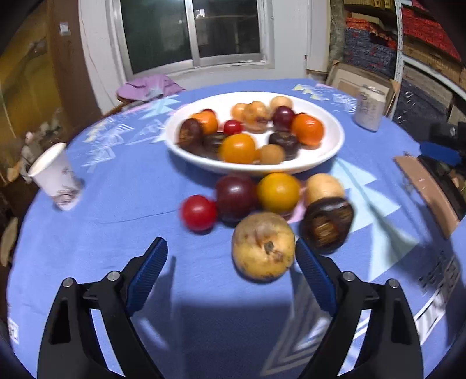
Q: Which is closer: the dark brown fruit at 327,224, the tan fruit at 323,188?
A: the dark brown fruit
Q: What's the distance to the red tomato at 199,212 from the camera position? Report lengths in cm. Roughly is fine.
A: 14 cm.
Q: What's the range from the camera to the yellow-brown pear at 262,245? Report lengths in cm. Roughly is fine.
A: It's roughly 10 cm from the lens.
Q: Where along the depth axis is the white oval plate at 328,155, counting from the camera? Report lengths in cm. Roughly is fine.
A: About 16 cm.
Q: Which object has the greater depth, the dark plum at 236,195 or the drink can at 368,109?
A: The drink can is the farther one.
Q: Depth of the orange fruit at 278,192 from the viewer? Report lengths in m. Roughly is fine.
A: Depth: 0.14 m.
